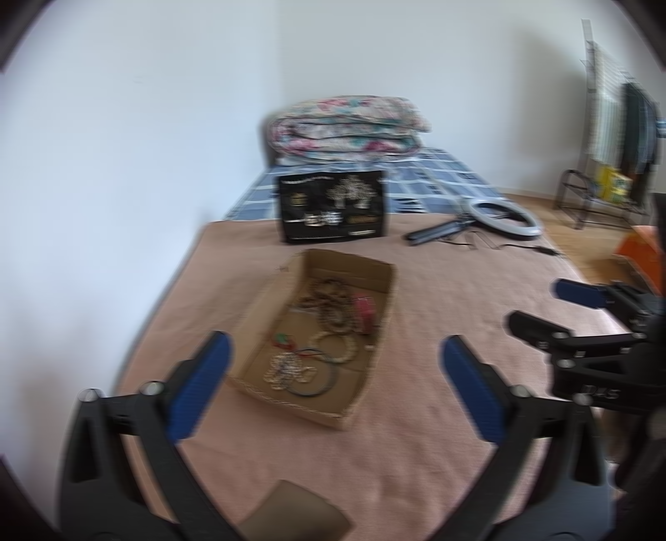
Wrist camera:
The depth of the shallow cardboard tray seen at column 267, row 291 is 368 mm.
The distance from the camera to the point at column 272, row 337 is 363 mm.
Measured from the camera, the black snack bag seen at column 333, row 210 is 540 mm away.
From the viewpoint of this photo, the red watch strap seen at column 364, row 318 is 326 mm away.
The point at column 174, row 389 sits 64 mm from the camera.
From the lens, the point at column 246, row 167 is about 920 mm away.
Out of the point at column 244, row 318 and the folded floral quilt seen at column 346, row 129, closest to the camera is the point at column 244, row 318.
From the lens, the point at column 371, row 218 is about 549 mm away.
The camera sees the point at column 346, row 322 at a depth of 382 mm.
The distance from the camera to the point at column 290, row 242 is 567 mm.
